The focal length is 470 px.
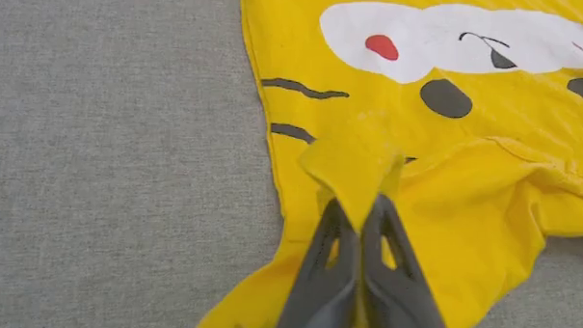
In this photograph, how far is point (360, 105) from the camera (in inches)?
10.01

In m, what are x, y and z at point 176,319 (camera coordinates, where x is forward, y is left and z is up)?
(0.189, 0.045, -0.061)

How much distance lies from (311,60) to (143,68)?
0.091 metres

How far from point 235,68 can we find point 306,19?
0.062 metres

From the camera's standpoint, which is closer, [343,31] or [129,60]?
[129,60]

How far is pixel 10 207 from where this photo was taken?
20.4 cm

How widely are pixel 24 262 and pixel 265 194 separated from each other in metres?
0.100

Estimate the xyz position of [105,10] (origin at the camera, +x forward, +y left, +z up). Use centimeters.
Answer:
(27.9, 10.5, 8.7)

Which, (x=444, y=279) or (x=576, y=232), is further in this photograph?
(x=576, y=232)

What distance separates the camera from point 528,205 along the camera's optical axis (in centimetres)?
20.4

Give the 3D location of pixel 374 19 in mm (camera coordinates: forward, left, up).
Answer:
(305, -53, 95)

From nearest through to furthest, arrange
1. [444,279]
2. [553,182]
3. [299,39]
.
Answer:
1. [444,279]
2. [553,182]
3. [299,39]

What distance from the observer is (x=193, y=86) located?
25.3 cm

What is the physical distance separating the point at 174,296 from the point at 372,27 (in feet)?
0.661

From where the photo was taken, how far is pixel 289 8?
0.973 ft

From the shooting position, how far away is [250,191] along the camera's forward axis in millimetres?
224

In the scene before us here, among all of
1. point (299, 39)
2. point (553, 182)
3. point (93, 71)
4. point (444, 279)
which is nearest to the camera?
point (444, 279)

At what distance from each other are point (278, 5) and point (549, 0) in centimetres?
23.7

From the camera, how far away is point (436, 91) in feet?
0.890

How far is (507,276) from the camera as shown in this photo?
0.643ft

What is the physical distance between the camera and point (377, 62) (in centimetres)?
27.8

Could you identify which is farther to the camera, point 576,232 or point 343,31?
point 343,31

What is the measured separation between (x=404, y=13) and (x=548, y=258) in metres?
0.183
